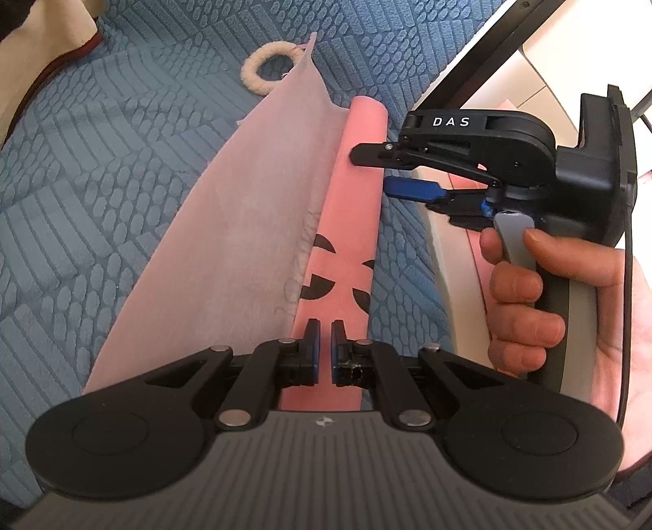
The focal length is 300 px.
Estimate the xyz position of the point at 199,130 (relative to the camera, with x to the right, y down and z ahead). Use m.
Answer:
(-0.088, -0.092, 0.199)

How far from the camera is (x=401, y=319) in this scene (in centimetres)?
21.8

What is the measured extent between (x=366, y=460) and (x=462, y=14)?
34.3cm

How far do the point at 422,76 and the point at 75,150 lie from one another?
32.4cm

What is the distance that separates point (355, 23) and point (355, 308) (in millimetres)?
259

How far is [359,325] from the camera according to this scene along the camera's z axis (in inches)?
6.55

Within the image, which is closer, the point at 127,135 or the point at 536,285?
the point at 536,285

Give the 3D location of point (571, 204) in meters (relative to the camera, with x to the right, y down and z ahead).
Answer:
(0.126, -0.026, 0.113)

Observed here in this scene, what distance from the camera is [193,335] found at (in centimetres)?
13.2

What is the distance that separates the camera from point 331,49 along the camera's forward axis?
256mm

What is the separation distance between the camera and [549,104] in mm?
536

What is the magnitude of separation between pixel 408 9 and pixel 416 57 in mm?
57

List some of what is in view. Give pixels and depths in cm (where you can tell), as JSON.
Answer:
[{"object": "blue blanket", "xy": [82, 171], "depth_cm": 14.5}, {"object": "darker pink strip", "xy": [351, 212]}, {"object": "pink shopping bag", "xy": [228, 253], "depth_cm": 15.6}]

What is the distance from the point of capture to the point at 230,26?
22.1 centimetres

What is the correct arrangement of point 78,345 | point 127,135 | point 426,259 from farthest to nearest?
1. point 426,259
2. point 127,135
3. point 78,345

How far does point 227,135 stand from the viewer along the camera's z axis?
21.0 centimetres

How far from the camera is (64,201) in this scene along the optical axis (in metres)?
0.134

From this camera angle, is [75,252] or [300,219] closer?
[75,252]
